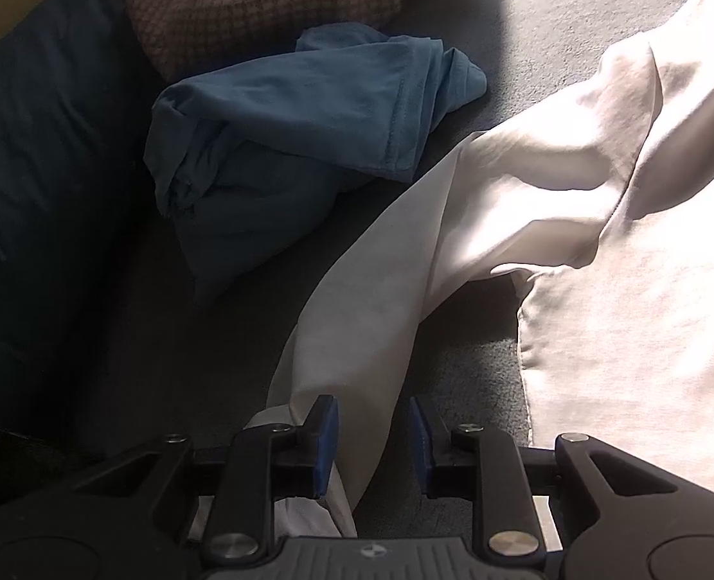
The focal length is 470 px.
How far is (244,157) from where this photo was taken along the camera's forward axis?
1.091ft

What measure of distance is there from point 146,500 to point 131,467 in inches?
0.53

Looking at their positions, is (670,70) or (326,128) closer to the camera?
(670,70)

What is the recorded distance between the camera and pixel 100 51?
461 mm

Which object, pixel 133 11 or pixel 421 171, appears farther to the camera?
pixel 133 11

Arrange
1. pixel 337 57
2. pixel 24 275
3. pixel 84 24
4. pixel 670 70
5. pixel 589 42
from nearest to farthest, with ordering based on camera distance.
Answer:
pixel 670 70 → pixel 589 42 → pixel 337 57 → pixel 24 275 → pixel 84 24

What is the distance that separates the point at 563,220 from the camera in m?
0.219

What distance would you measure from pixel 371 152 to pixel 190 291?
8.37 inches

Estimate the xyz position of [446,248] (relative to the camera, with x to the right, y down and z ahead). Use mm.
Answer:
(47, -22, 249)

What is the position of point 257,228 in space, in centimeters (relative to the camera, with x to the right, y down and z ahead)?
(-7.1, -4.3, 33.6)

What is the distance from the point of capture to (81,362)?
19.18 inches

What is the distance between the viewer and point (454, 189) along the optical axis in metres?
0.261

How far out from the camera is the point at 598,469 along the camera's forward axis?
74mm

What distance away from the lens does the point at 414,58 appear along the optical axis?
0.990 ft

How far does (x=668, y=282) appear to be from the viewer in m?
0.189

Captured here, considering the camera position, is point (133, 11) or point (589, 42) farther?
point (133, 11)

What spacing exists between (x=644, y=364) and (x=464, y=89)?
0.697 ft

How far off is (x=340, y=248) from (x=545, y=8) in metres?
0.241

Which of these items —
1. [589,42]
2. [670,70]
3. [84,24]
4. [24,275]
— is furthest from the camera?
[84,24]

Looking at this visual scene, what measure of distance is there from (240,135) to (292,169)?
52 mm

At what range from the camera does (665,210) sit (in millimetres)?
198

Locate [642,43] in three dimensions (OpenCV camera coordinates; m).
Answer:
(0.158, -0.138, 0.208)

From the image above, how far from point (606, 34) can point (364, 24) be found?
0.726 ft
